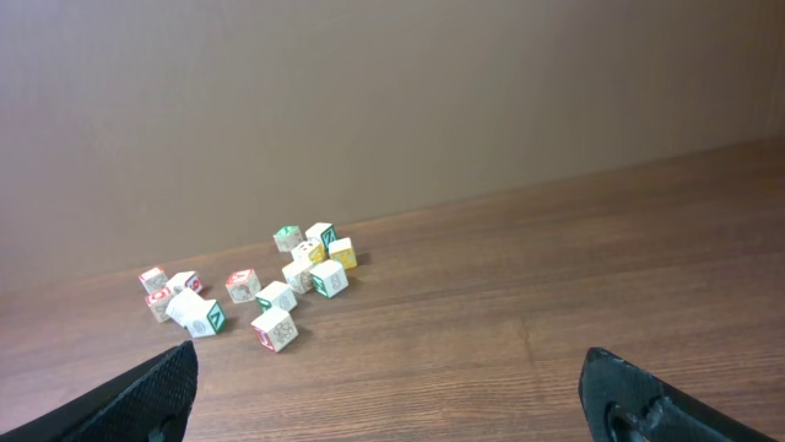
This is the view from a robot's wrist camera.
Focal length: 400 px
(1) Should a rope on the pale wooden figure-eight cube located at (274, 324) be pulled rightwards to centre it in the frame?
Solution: yes
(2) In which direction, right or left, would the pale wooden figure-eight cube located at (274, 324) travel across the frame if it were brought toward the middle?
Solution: right
